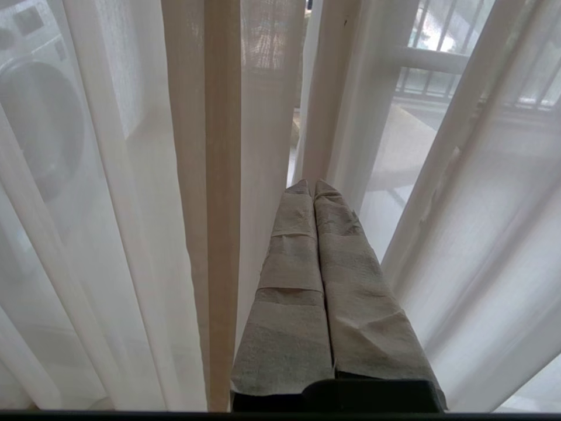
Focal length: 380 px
1. Looking at this photo, what's the depth of the spot at pixel [188, 348]? I need it in m. Number only.
0.515
2. Give me the depth of the spot at pixel [193, 154]. I need it in m. Number only.
0.315
3. Estimate, in the real 3D scene, the distance from the spot at pixel [238, 209] to the spot at pixel [450, 283]. I need it in m. Number only.
0.315
4. Estimate depth: the spot at pixel [450, 283]. I need it in m. Number only.
0.498
5. Judge whether the spot at pixel [245, 193] lies more than 0.2 m away from the camera. Return a boolean.
true
